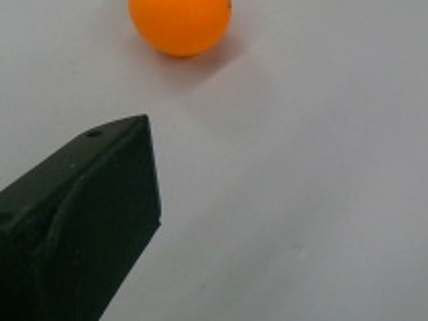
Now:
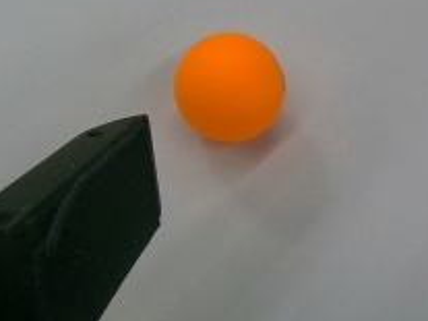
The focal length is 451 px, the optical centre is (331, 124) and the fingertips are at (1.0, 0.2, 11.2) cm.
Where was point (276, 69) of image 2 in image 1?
out of view
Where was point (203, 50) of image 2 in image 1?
out of view
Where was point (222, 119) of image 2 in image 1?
[172, 30]
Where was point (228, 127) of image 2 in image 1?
[179, 41]
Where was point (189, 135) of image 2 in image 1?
[143, 51]
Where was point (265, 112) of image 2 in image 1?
[214, 28]
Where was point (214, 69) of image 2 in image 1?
out of view
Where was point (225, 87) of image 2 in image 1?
[174, 0]
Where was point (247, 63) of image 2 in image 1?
out of view
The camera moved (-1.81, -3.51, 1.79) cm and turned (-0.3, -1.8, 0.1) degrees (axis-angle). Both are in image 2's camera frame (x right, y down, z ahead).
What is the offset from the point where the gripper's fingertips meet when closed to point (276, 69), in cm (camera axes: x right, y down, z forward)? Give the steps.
Match in image 1: out of view, so can't triangulate
Depth ≈ 16.5 cm
Right of the camera = (x − centre x) × depth ÷ focal length = (276 − 331) × 16.5 ÷ 451 = -2.0 cm
Down from the camera = (y − centre y) × depth ÷ focal length = (69 − 124) × 16.5 ÷ 451 = -2.0 cm
From the fingertips = (right, down, depth) − fingertips = (-2.0, -2.0, 16.5) − (1.0, 0.2, 11.2) = (-3.0, -2.2, 5.3) cm
Between the fingers? no
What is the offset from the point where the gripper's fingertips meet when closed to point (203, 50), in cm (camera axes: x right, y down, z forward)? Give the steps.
Match in image 1: out of view, so can't triangulate
Depth ≈ 15.9 cm
Right of the camera = (x − centre x) × depth ÷ focal length = (203 − 331) × 15.9 ÷ 451 = -4.5 cm
Down from the camera = (y − centre y) × depth ÷ focal length = (50 − 124) × 15.9 ÷ 451 = -2.6 cm
From the fingertips = (right, down, depth) − fingertips = (-4.5, -2.6, 15.9) − (1.0, 0.2, 11.2) = (-5.5, -2.8, 4.7) cm
Between the fingers? no
